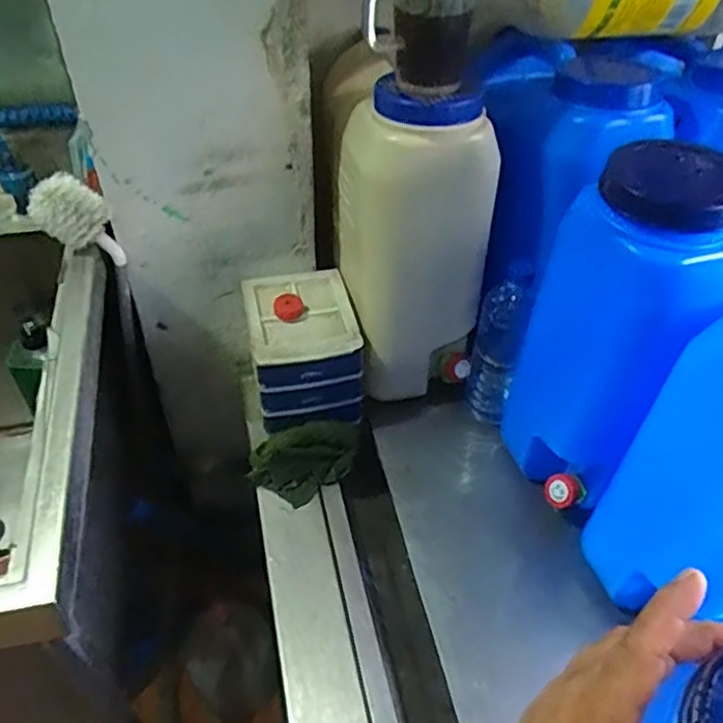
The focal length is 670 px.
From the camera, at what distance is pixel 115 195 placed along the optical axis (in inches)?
31.77

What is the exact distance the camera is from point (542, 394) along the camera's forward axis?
77.8 centimetres

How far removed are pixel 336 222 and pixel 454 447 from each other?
0.343 metres

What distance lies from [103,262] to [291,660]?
533 millimetres

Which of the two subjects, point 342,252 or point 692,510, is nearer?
point 692,510

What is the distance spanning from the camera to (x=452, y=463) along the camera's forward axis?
35.33 inches

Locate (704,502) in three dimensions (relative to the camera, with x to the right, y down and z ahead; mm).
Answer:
(297, 122, 581)

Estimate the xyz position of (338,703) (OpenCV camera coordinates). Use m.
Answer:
(-0.024, 0.346, 0.679)

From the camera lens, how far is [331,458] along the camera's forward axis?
867 millimetres

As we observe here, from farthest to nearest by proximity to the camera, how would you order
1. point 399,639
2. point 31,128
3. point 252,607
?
1. point 252,607
2. point 31,128
3. point 399,639

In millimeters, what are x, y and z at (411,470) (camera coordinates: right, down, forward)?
(66, 143, 880)

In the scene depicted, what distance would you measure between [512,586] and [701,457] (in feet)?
0.947

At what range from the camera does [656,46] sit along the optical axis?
846mm

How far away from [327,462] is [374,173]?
366 millimetres

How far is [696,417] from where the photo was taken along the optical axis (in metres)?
0.569

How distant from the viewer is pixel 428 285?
80.2 cm

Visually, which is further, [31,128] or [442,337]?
[31,128]

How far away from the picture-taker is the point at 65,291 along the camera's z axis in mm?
838

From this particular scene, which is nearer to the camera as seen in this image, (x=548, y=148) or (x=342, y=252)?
(x=548, y=148)

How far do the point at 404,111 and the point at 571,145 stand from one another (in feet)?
0.636

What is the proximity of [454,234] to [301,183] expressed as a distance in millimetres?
209

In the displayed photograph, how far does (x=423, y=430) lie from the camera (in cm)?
93.2

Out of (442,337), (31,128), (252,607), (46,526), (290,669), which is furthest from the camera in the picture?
(252,607)
